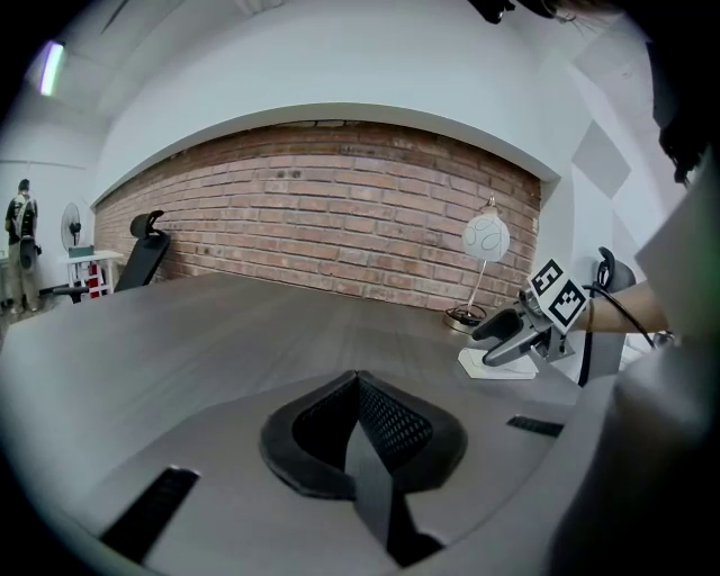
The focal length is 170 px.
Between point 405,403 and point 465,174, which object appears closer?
point 405,403

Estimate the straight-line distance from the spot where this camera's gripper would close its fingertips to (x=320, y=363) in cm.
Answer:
16.3

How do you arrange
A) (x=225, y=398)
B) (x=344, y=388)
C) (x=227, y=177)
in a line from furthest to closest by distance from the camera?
(x=227, y=177) → (x=225, y=398) → (x=344, y=388)

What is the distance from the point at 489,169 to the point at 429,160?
10.57 inches

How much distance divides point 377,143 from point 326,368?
746mm

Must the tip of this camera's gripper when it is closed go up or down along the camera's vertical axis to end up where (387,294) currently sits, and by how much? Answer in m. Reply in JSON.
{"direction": "up", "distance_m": 0.032}

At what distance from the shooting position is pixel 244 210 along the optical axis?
0.63 m

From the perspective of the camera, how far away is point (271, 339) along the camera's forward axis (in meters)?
0.28

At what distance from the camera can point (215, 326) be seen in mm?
273

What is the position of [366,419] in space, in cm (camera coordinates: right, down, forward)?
(0.6, 8.3, 9.2)

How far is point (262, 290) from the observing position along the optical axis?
0.54 meters

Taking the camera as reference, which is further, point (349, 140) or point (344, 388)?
point (349, 140)

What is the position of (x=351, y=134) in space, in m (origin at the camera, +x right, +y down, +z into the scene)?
(-0.019, -0.604, 0.529)

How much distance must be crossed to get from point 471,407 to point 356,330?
26.6cm

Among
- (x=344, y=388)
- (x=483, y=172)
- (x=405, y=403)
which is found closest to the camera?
(x=405, y=403)

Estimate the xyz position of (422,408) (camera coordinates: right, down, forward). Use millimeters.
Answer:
(29, 53, 63)

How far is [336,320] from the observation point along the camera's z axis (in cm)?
41.5

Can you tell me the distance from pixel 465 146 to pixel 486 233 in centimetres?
46.6

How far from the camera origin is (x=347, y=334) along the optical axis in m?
0.35

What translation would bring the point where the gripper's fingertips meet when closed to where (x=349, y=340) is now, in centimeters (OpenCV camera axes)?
(-2.2, 5.0, 22.0)

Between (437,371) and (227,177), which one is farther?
(227,177)

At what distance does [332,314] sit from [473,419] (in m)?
0.37

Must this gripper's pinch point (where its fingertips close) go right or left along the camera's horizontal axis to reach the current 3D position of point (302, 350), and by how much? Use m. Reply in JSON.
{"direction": "left", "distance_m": 0.100}

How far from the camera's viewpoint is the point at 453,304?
2.041 ft

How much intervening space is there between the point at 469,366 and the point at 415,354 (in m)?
0.10

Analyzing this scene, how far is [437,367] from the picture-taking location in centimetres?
27.2

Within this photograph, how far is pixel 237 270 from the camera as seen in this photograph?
683 mm
